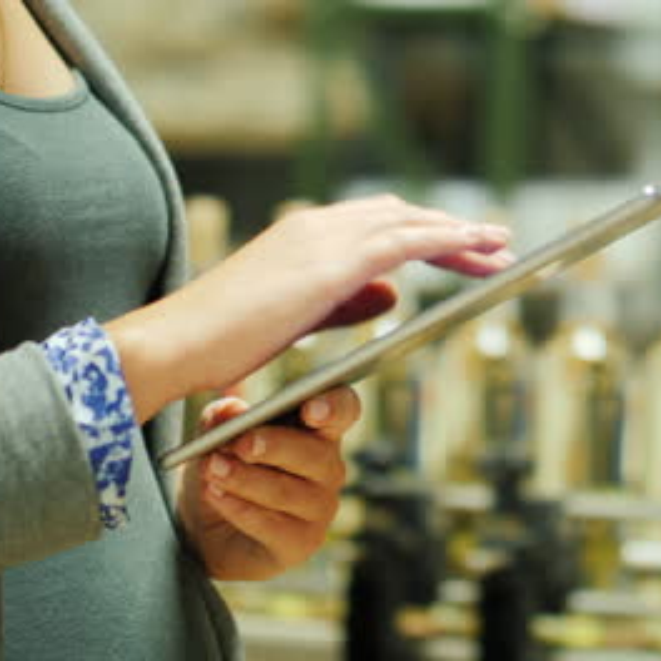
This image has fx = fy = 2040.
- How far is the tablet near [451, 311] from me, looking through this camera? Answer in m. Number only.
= 0.773
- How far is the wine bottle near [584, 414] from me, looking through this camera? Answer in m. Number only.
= 1.715
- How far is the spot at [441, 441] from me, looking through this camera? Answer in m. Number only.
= 1.787
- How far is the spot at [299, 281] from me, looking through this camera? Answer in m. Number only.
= 0.783
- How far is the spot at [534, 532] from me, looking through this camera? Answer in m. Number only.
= 1.583
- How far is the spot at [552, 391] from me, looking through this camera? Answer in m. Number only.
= 1.721
